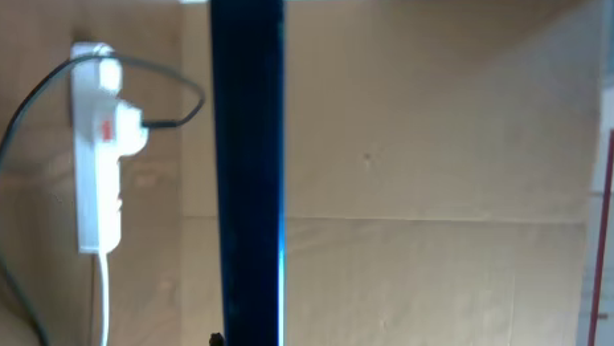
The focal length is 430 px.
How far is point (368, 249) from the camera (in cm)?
87.0
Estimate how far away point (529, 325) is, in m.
0.85
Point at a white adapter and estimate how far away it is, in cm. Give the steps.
Pixel: (111, 134)
Opposite edges: (106, 58), (115, 245)
Span in pixels = √((115 − 106)² + (245 − 58)²) = 187 px
True span ≈ 19.3 cm
Depth = focal length × true span / span in pixels = 430 × 19.3 / 187 = 44.4 cm
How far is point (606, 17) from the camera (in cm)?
77.2
